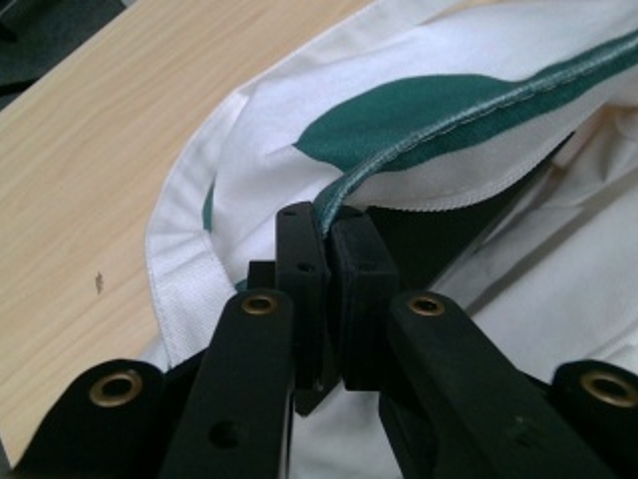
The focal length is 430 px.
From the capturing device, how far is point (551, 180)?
0.244 metres

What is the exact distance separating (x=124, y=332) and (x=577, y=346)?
264 millimetres

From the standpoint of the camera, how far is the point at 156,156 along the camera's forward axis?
32.8cm

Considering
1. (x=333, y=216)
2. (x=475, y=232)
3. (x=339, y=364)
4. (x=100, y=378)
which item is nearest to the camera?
(x=100, y=378)

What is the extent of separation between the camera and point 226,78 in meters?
0.341

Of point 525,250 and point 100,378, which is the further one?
point 525,250

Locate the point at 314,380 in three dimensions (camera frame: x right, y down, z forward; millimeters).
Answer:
(-1, 28, 86)

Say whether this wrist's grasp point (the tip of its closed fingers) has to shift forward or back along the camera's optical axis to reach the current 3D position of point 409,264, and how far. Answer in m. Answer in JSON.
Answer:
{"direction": "forward", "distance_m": 0.097}

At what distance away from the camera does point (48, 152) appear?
13.81 inches

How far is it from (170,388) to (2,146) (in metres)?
0.408

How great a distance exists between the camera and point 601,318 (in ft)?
0.690

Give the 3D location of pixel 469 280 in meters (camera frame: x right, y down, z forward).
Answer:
(0.082, 0.022, 0.243)

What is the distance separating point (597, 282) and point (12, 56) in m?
1.770

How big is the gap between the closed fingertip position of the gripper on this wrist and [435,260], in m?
0.110

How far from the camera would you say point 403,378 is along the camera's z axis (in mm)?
76

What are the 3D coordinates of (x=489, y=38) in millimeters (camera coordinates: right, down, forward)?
(84, -100, 220)

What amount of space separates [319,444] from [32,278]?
24.6 cm

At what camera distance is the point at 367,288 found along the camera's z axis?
3.27 inches

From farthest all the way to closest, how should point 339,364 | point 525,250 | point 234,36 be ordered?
point 234,36 > point 525,250 > point 339,364

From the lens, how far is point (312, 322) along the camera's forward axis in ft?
0.281

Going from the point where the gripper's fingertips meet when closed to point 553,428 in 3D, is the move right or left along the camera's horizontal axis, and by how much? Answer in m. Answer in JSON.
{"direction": "right", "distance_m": 0.025}

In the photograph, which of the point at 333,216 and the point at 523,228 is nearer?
the point at 333,216

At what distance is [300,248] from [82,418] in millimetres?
53

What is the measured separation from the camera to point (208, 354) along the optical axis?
64 mm

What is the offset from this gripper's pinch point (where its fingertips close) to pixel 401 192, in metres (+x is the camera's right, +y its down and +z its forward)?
(0.020, -0.015, 0.008)

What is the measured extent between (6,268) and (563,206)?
383mm

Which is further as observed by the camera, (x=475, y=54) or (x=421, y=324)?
(x=475, y=54)
